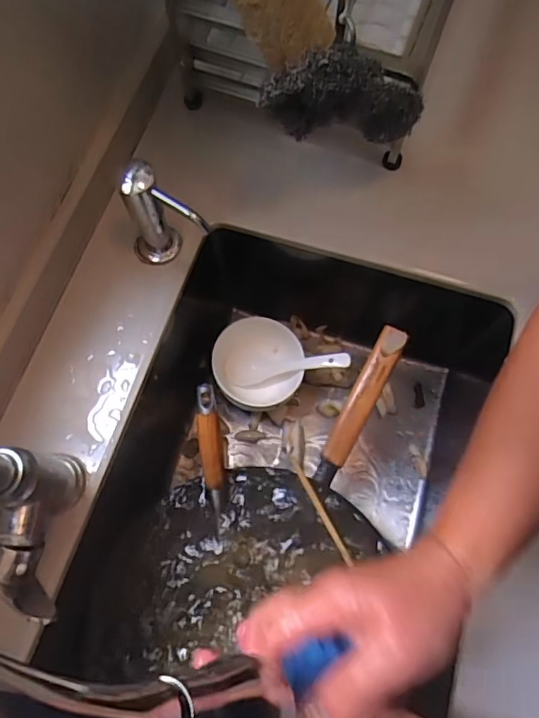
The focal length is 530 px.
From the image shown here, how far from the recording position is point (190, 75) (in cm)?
58.1

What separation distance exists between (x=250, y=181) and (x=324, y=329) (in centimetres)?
23.8

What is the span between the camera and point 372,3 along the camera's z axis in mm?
639

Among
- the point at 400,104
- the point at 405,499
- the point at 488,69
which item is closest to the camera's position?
the point at 400,104

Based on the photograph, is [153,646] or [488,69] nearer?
[153,646]

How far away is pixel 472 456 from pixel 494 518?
4.3cm

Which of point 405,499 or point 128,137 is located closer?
point 128,137

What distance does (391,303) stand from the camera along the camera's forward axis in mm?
791

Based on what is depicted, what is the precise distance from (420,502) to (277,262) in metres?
0.378

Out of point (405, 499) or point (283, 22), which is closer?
point (283, 22)

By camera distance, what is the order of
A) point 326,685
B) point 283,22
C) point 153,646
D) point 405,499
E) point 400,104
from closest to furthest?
point 326,685, point 283,22, point 400,104, point 153,646, point 405,499

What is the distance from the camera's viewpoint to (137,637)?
1.892 feet

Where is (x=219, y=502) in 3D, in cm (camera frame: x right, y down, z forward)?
(-5.6, 16.2, 60.6)

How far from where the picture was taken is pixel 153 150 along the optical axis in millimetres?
628

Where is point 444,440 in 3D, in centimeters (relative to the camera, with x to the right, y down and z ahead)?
(24.0, 11.0, 71.7)

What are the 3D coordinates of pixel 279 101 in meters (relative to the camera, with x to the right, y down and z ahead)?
(0.008, -0.203, 0.405)

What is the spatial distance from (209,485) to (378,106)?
0.424 m

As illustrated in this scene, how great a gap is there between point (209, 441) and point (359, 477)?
229 millimetres

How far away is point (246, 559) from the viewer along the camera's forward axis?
594 mm

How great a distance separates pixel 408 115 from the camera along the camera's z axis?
48.0 cm

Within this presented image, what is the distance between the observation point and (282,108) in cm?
41.5

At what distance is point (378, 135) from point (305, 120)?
0.269ft

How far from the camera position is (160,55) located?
0.548 metres
